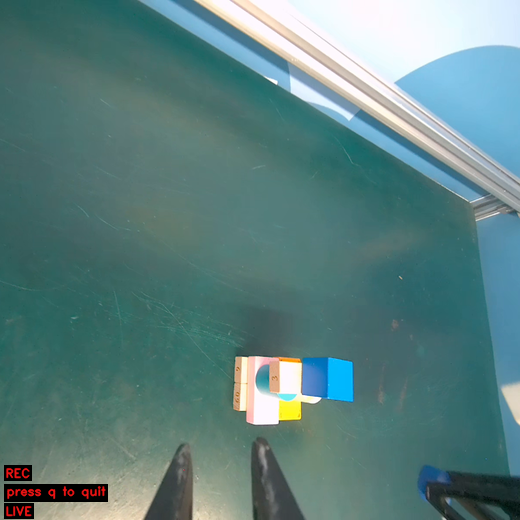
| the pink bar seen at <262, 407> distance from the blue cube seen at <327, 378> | 78 millimeters |
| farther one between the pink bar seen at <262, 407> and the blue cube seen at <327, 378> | The pink bar |
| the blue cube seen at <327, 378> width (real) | 41 millimeters |
